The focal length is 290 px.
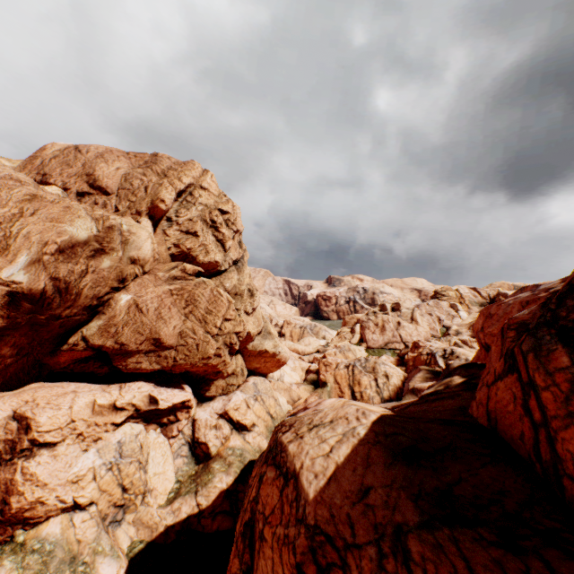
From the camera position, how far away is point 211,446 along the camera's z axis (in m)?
27.8

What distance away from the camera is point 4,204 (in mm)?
15727

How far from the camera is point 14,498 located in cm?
1667

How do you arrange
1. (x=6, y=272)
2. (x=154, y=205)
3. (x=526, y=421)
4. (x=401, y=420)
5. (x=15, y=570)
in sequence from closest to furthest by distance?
(x=526, y=421)
(x=401, y=420)
(x=6, y=272)
(x=15, y=570)
(x=154, y=205)

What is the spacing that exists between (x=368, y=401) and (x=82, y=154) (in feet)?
138

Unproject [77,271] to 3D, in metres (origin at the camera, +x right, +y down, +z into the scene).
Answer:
(-13.89, -1.04, 19.03)

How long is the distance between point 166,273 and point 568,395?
88.3ft

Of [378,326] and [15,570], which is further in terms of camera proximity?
[378,326]

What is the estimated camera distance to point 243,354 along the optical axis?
114 ft

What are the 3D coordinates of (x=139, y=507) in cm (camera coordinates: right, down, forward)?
(-1157, 1727, 2252)

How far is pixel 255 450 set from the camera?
28.5 meters

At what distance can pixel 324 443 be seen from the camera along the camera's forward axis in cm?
1125

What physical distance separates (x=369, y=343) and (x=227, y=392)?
28.9m

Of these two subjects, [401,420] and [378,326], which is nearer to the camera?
[401,420]

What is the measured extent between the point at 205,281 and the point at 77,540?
2103cm

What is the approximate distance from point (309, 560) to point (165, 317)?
65.6 ft

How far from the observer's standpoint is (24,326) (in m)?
17.3

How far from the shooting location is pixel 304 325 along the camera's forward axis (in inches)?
3044

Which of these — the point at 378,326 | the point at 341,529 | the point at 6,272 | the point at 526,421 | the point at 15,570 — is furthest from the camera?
the point at 378,326

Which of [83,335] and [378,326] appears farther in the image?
[378,326]

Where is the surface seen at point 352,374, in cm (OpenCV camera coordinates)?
(908, 1204, 3953)

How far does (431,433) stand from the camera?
11.1m

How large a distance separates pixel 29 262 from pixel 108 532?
1924 cm
